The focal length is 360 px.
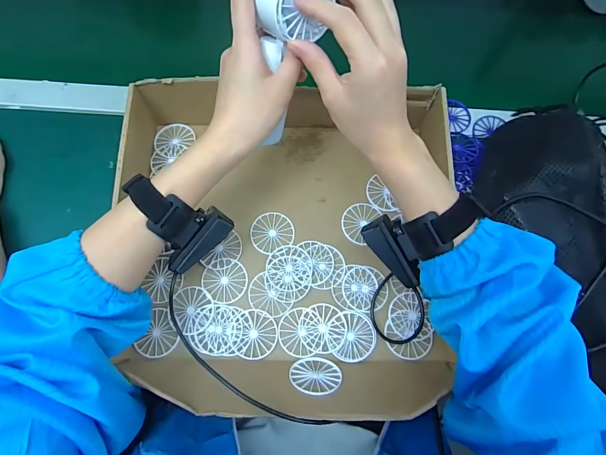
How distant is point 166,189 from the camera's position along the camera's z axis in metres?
0.287

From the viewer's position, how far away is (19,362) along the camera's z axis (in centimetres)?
22.8

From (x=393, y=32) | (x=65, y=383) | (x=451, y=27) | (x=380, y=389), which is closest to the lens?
(x=65, y=383)

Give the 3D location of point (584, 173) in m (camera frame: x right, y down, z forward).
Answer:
(0.289, -0.056, 0.385)

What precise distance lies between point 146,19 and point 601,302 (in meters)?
1.244

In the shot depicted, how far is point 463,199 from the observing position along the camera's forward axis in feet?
0.989

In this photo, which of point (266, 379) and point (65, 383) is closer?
point (65, 383)

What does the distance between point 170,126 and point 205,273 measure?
0.648ft

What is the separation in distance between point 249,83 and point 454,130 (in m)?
0.304

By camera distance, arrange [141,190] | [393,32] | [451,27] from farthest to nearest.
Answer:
1. [451,27]
2. [141,190]
3. [393,32]

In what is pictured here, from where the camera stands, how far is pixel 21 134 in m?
0.446

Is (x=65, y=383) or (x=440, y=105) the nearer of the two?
(x=65, y=383)

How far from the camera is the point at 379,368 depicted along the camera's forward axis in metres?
0.396

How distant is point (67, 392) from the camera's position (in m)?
0.234

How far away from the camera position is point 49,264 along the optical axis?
0.855 feet

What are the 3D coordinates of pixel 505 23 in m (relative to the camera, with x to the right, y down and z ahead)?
(0.474, -0.480, 0.869)

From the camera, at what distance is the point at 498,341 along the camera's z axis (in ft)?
0.885

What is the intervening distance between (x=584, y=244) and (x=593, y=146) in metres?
0.102

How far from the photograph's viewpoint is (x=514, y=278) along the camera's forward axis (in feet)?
0.880

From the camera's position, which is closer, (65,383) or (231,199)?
(65,383)

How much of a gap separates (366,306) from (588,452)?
7.88 inches

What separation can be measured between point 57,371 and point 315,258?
257mm

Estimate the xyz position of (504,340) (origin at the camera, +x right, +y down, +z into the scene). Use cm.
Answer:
(14.6, 8.2, 26.9)
